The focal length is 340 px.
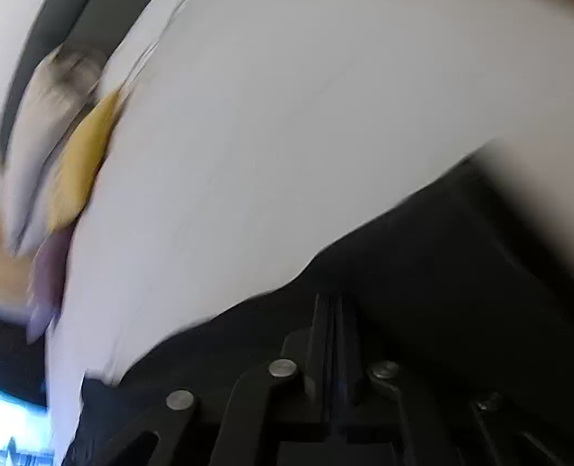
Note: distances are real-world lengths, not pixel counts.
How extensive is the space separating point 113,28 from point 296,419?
80.46 inches

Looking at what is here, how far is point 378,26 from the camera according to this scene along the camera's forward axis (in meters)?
0.184

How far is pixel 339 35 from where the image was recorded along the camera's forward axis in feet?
0.699

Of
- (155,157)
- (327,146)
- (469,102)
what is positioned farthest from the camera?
(155,157)

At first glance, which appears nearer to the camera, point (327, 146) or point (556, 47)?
point (556, 47)

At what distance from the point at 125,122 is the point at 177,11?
59.4cm

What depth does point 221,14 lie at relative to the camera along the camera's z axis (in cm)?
50.0

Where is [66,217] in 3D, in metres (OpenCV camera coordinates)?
(-0.746, -0.038, 0.957)

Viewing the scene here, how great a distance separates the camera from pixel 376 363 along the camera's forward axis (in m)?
0.081

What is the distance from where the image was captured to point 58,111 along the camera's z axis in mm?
1199

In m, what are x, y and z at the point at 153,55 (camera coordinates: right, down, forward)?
(-0.473, -0.581, 0.960)

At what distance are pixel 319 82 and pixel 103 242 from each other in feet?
1.678

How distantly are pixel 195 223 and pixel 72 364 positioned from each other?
61.9 cm

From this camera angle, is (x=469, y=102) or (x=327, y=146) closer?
(x=469, y=102)

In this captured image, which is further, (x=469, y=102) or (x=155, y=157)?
(x=155, y=157)

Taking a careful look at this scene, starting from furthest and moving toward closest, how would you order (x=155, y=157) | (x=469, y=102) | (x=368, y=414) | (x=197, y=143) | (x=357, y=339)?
(x=155, y=157) > (x=197, y=143) > (x=469, y=102) > (x=357, y=339) > (x=368, y=414)

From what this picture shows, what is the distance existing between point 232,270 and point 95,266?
0.484 metres

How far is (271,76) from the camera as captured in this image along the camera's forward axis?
0.866 feet

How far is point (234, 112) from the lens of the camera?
11.49 inches

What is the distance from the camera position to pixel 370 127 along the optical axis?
0.542ft

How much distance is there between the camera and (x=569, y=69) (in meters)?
0.091

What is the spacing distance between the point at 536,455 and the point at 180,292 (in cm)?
25.9

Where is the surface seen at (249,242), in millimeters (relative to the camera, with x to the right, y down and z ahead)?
(-23, 6, 210)
